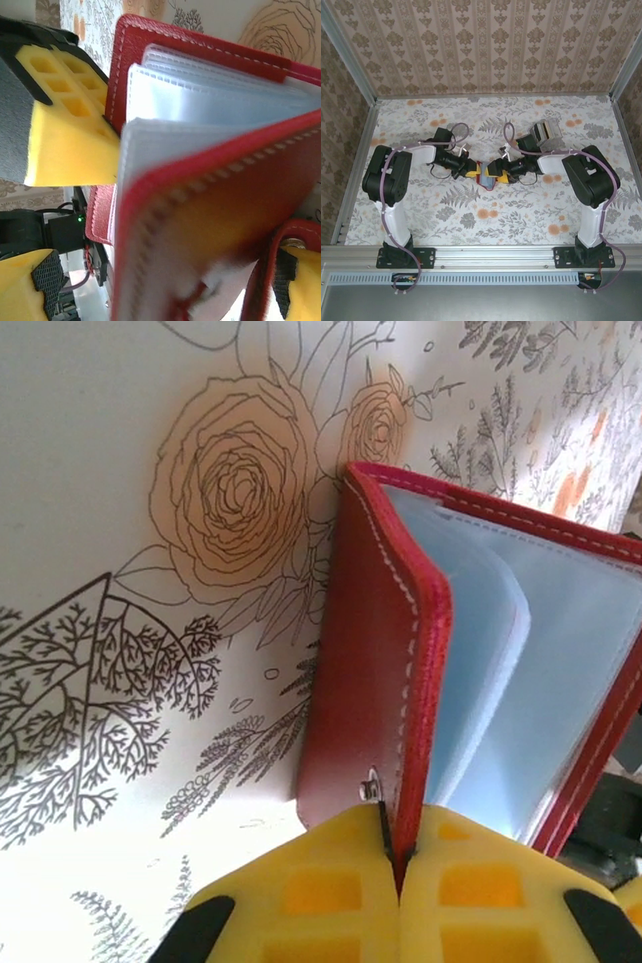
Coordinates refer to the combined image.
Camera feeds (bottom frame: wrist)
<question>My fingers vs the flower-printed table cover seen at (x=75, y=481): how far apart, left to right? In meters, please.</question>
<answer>left 0.044 m</answer>
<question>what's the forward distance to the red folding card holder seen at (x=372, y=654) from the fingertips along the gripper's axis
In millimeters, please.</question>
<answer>15 mm</answer>
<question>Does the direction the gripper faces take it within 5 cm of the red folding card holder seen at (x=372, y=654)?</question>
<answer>yes</answer>
